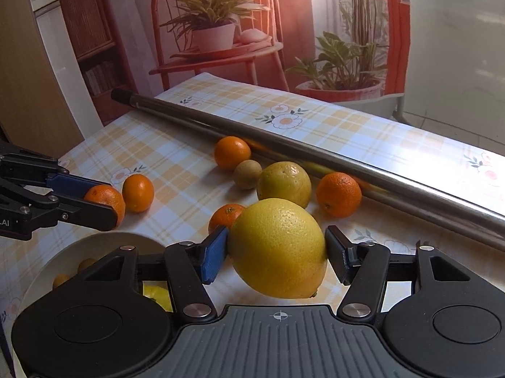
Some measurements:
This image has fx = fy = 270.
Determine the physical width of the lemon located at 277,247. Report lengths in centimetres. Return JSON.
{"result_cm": 5.0}
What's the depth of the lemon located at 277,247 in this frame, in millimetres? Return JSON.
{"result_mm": 121}
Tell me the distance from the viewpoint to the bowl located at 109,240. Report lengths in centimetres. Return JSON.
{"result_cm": 19.7}
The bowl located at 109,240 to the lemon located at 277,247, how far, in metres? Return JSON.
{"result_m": 0.167}
